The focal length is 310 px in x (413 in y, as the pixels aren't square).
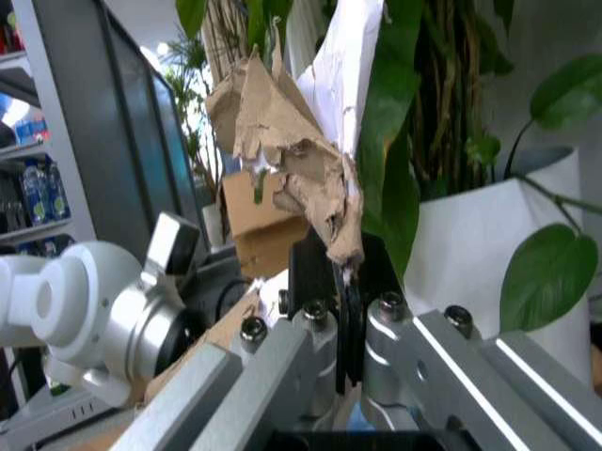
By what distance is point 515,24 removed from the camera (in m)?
0.591

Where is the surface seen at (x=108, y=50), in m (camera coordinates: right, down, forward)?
(-1.015, -0.714, 1.609)

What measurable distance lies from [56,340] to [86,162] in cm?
105.3

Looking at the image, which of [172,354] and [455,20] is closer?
[172,354]

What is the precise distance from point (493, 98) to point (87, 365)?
2.482 feet

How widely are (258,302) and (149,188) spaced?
6.019 ft

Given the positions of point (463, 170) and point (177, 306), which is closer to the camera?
point (177, 306)

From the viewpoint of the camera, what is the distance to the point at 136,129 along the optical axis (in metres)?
1.827

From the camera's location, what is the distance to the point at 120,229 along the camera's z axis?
4.366 feet

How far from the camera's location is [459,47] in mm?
458

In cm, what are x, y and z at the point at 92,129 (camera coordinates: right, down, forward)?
(-84.0, -30.3, 122.9)

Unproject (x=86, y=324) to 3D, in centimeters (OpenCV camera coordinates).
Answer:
(-19.7, 6.7, 27.9)

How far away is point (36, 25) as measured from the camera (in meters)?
0.976

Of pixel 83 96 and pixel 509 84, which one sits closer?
pixel 509 84

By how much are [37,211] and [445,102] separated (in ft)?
5.077

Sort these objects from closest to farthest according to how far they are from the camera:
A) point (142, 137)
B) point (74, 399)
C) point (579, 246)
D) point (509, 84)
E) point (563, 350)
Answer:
point (579, 246) < point (563, 350) < point (509, 84) < point (74, 399) < point (142, 137)

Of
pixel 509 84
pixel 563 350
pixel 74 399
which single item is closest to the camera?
pixel 563 350

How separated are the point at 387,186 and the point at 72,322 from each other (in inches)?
13.41

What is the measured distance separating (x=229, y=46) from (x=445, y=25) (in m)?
1.664

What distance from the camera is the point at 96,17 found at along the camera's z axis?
151.6 centimetres

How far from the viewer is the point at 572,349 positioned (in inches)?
18.02

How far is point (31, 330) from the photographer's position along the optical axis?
0.320 meters

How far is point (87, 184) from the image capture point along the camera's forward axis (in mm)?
1106
